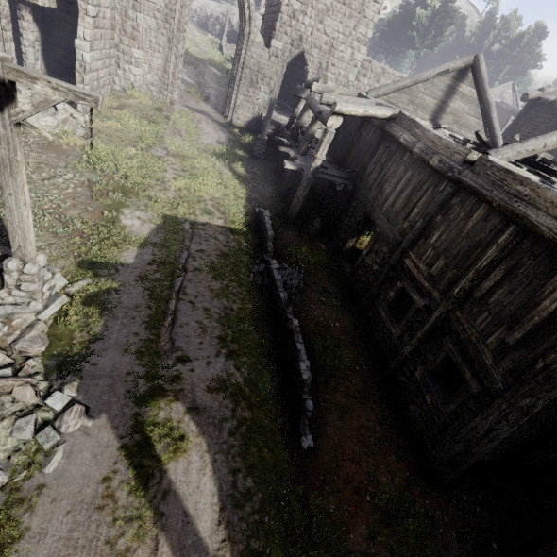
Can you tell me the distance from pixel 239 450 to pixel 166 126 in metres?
16.4

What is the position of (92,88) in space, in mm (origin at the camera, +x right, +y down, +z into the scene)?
(-8866, -9057, 14712)

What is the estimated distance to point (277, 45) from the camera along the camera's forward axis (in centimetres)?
1872

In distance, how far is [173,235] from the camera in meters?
10.1

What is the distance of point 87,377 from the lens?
6.03m

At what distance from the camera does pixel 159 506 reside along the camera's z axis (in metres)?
4.93

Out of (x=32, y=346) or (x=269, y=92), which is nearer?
(x=32, y=346)

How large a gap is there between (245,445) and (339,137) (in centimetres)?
1470

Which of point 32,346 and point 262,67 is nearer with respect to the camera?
point 32,346

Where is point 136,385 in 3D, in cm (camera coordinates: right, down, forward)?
(-287, 217, 620)

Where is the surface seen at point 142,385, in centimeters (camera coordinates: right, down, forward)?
(-279, 220, 628)

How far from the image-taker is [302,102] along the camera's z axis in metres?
16.5

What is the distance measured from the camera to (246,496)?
5.41 m

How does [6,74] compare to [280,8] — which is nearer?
[6,74]

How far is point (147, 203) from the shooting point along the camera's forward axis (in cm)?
1080

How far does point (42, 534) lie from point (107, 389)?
86.7 inches

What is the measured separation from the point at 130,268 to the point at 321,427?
6.50 m

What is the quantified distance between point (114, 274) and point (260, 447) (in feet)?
18.6

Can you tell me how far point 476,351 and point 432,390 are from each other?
1.48 meters

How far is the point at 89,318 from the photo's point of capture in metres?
7.04

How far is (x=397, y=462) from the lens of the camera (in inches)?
273

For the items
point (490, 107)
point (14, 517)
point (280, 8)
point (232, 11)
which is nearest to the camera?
point (14, 517)

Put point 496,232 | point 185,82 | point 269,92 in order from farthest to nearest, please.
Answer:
point 185,82 > point 269,92 > point 496,232
